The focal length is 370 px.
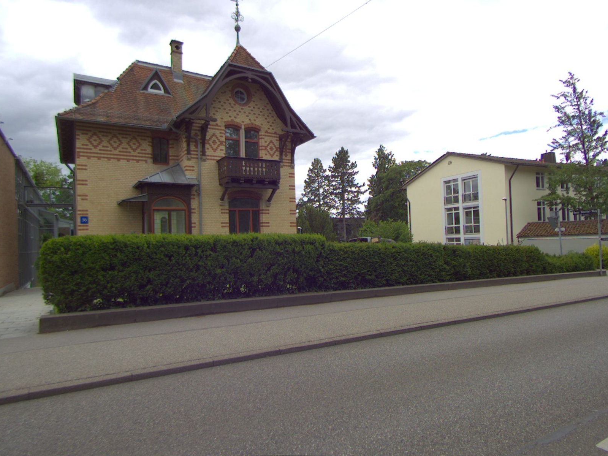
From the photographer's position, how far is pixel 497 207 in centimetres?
3431

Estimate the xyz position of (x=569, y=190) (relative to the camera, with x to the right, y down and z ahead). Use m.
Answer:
(26.62, -3.61, 38.60)

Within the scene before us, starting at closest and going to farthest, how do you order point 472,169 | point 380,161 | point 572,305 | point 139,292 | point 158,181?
point 139,292, point 572,305, point 158,181, point 472,169, point 380,161

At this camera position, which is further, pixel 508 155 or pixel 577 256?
pixel 508 155

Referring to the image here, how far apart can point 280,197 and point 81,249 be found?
516 inches

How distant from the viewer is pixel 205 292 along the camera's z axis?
8430 millimetres

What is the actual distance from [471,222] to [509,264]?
23492mm

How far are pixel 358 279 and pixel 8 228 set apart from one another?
17.2 metres

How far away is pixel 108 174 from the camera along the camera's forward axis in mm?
16294

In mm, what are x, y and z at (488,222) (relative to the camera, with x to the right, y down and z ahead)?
(16937, -482, 35079)

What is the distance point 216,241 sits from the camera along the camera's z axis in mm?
8418

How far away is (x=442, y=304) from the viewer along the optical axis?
8.65 metres

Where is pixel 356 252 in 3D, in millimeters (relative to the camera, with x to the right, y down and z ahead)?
(1489, 692, 10792)

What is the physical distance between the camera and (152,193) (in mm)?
15855

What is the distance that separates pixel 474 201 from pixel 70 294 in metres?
36.2

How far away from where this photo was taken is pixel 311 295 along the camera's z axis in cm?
932

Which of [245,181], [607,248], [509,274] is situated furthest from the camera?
[607,248]

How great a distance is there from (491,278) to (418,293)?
4.72 metres

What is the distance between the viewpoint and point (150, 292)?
7.80 m

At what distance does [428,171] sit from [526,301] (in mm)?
34037

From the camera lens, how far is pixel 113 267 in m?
7.19

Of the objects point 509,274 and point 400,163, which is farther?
point 400,163

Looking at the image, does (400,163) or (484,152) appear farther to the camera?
(400,163)
